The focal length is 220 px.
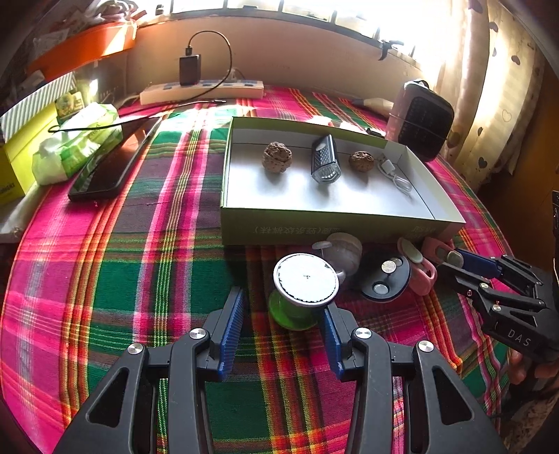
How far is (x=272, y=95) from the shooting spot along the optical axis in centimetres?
39.4

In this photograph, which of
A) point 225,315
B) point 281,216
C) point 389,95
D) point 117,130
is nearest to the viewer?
point 225,315

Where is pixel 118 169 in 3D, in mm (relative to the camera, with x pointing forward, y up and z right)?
(171, 71, -168)

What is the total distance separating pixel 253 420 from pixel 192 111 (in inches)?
15.38

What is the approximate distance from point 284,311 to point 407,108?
1.121ft

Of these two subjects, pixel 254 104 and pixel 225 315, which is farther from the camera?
pixel 254 104

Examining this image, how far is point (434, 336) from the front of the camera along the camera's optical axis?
0.414 feet

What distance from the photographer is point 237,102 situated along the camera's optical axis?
329 millimetres

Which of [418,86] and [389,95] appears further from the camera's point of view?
[389,95]

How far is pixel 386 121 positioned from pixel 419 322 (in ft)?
1.681

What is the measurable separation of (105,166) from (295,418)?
0.288 metres

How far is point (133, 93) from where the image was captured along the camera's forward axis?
0.375 meters

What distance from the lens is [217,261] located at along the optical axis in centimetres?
14.0

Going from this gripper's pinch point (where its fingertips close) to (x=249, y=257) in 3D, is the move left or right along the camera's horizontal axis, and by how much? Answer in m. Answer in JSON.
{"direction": "left", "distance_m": 0.020}

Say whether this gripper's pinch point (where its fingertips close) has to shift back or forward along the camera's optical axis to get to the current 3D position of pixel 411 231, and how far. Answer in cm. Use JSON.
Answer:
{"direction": "forward", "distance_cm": 3.0}

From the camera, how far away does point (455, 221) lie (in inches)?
6.30

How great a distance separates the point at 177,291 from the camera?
0.122 m

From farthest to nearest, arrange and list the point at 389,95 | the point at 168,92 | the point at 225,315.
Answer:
1. the point at 389,95
2. the point at 168,92
3. the point at 225,315

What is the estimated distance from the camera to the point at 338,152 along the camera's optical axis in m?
0.255

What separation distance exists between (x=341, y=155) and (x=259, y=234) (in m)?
0.176

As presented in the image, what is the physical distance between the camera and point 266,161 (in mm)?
192

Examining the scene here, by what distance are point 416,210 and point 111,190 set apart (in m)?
0.323

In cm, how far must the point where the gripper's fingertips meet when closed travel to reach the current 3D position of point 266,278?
1.4

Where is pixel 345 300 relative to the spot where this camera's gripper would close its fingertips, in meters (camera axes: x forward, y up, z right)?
(0.007, -0.008, 0.045)

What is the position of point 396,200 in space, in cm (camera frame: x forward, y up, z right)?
(21.7, 4.1, 13.3)

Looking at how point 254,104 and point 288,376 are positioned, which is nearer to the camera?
point 288,376

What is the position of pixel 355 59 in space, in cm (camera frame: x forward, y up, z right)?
(41.5, 49.2, 20.9)
